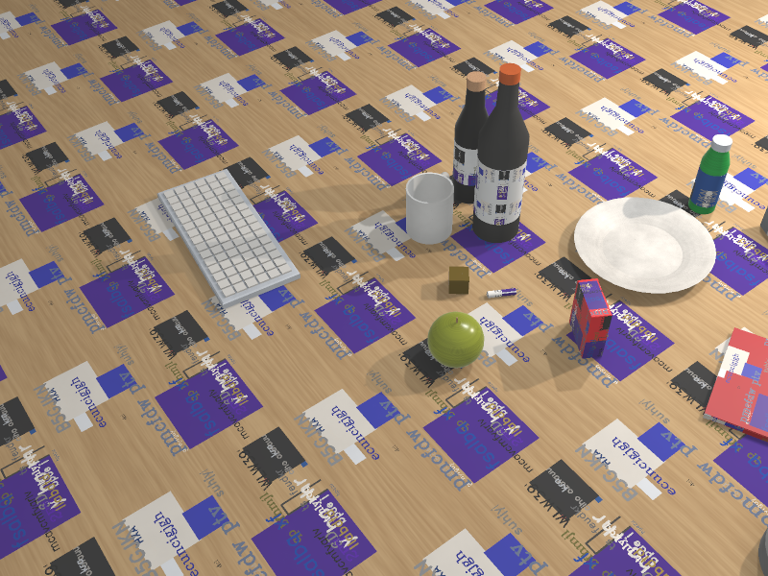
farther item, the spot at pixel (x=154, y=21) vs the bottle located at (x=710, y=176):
spot at pixel (x=154, y=21)
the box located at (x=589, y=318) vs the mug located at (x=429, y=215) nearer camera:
box
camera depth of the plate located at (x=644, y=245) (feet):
4.5
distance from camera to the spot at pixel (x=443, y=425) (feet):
3.8
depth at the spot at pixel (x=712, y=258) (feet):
4.4
